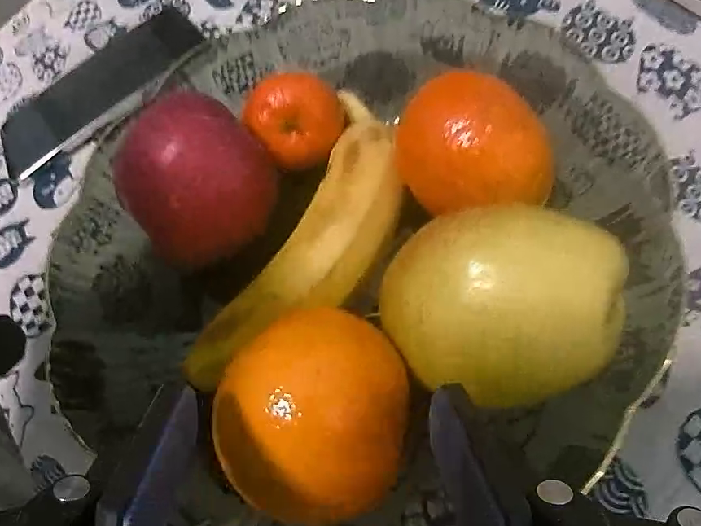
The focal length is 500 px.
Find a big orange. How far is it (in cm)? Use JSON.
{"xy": [311, 417], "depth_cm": 12.5}
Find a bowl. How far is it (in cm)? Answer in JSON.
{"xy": [111, 311], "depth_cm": 22.3}
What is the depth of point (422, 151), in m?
0.170
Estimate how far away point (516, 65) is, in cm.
19.5
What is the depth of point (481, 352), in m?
0.128
